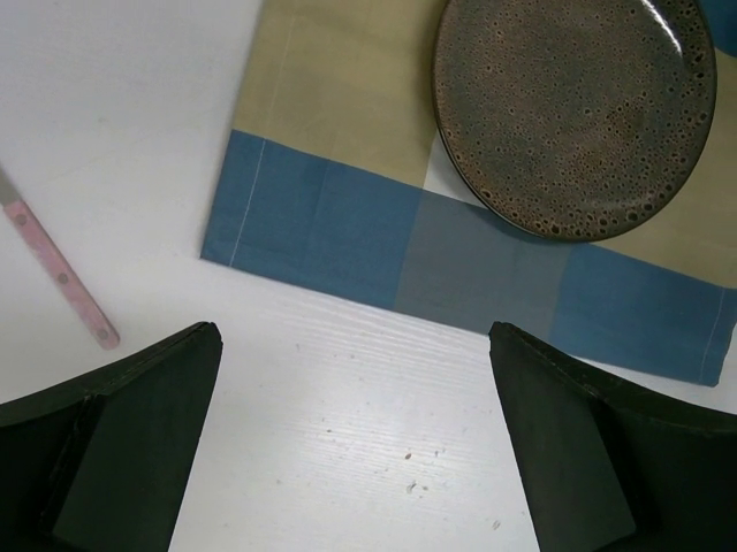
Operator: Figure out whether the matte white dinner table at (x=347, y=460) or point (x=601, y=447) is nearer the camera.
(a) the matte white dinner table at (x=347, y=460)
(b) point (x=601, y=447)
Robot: b
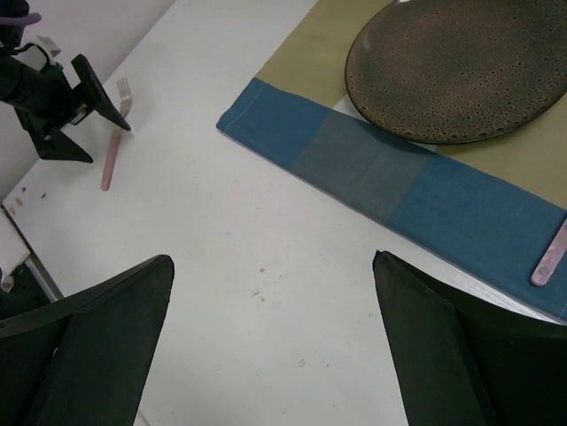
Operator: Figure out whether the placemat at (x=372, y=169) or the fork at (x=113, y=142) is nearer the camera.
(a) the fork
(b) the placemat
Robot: b
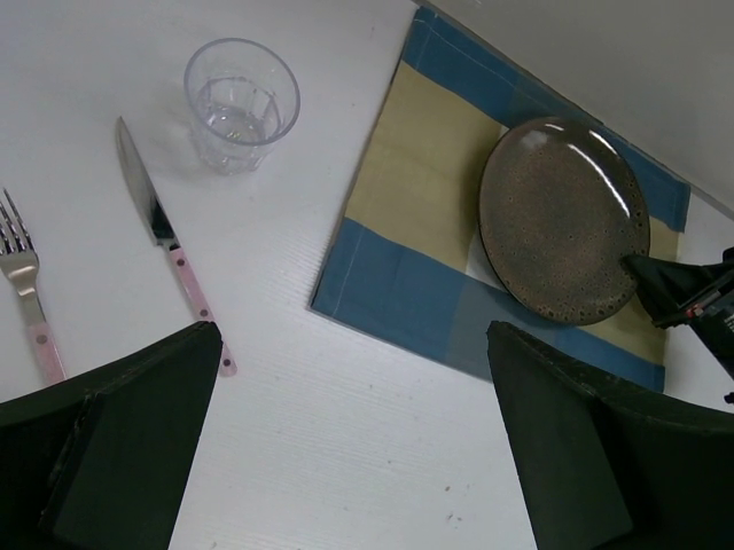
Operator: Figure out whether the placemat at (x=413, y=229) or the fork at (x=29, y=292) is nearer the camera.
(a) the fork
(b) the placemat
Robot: a
